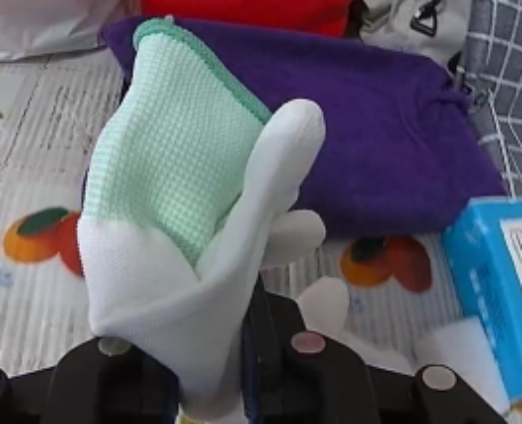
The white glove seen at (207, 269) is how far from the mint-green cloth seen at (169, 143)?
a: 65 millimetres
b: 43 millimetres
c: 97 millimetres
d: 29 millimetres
d
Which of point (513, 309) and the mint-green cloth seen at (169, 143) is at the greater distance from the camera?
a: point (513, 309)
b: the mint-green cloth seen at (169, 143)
a
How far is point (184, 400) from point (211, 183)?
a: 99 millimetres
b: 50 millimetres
b
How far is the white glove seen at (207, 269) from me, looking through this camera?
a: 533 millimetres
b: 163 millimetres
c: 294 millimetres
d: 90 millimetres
d
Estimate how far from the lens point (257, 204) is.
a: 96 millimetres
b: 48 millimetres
a
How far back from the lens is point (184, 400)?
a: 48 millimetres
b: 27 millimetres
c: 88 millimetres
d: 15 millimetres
c
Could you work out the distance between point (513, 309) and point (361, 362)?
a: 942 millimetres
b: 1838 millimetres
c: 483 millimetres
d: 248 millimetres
d
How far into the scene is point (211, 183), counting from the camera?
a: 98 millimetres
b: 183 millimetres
a
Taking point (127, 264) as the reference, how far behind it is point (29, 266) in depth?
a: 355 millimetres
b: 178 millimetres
b
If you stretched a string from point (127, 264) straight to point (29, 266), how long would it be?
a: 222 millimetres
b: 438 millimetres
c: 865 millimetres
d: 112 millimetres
a
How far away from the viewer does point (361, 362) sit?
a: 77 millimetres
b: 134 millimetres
a
